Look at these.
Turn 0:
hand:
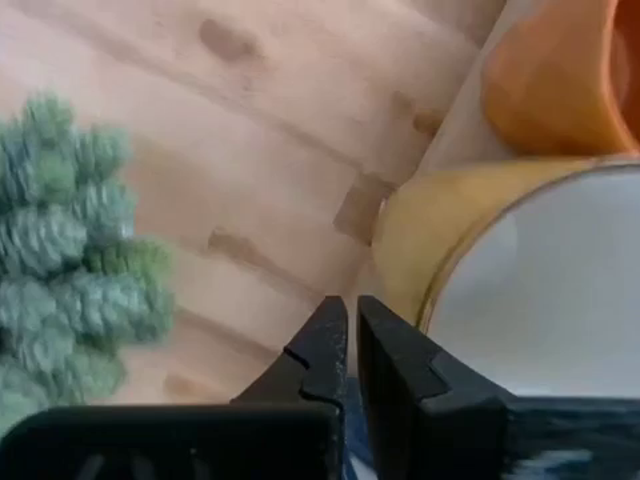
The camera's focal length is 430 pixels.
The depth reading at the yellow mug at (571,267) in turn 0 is 10.9 cm.
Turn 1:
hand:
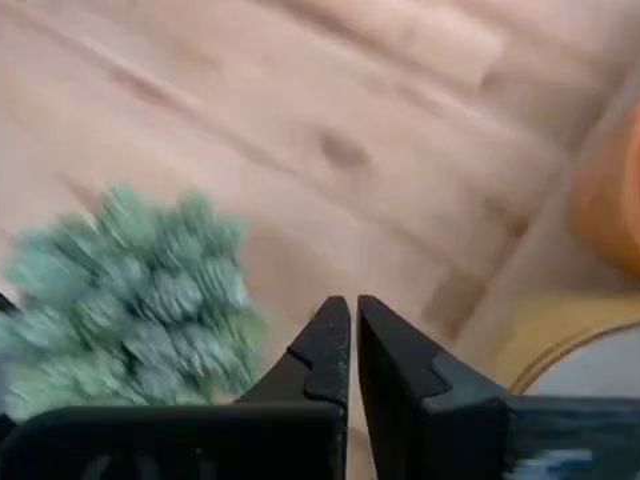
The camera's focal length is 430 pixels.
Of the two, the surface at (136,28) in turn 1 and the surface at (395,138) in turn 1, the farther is the surface at (136,28) in turn 1.
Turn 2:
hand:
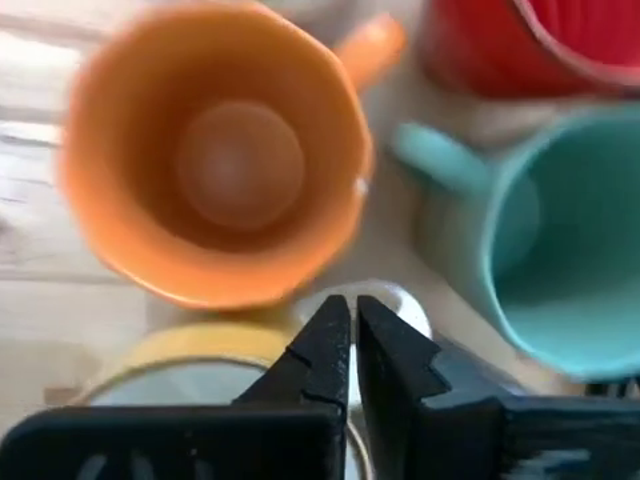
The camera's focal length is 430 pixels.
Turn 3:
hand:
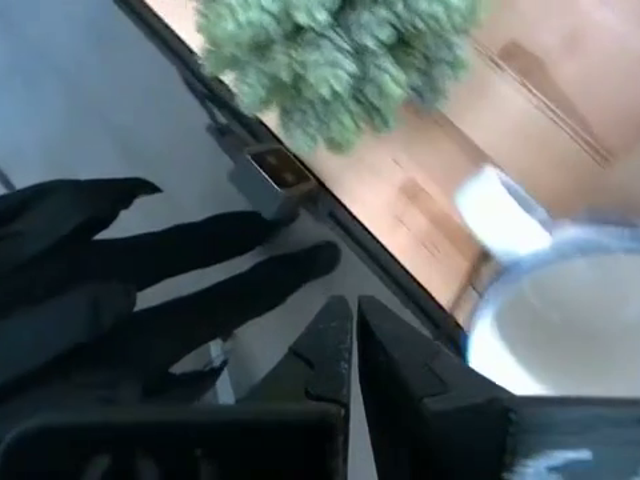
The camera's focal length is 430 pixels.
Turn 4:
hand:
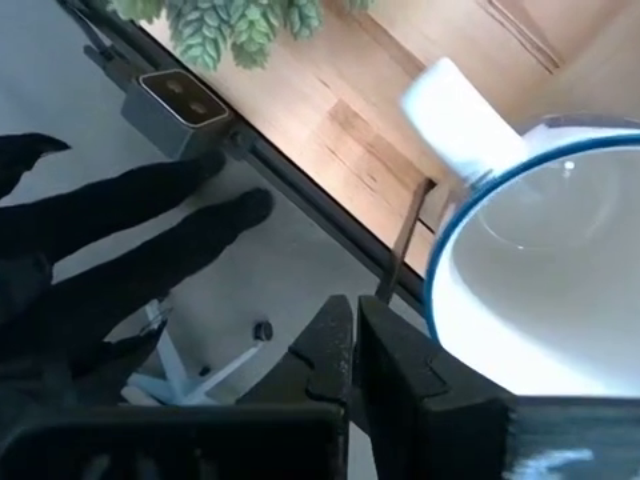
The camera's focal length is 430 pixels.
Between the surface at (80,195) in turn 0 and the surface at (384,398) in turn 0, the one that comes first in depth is the surface at (384,398) in turn 0.
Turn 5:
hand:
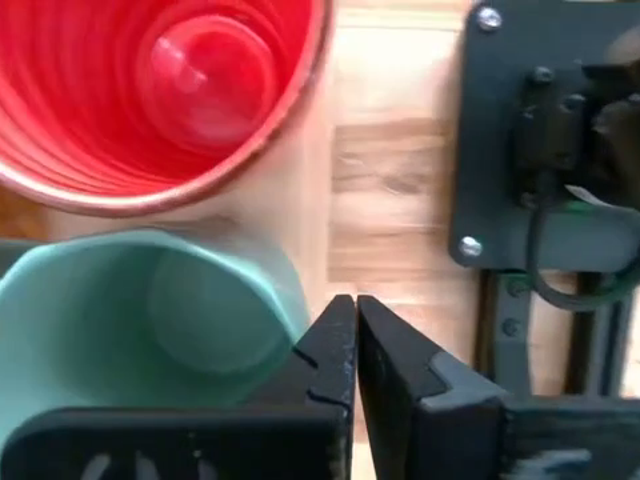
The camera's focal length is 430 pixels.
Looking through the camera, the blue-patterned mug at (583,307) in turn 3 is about 22.7 cm away.
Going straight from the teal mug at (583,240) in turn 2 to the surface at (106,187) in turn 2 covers 20.1 cm.
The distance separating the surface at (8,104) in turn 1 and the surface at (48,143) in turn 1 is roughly 5.7 cm.
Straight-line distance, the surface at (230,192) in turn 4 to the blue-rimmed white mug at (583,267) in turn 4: 108.0 cm.
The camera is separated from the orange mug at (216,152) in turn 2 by 20.8 cm.
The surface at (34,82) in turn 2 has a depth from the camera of 24.3 cm.
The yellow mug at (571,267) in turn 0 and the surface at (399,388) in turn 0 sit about 6.7 cm from each other.
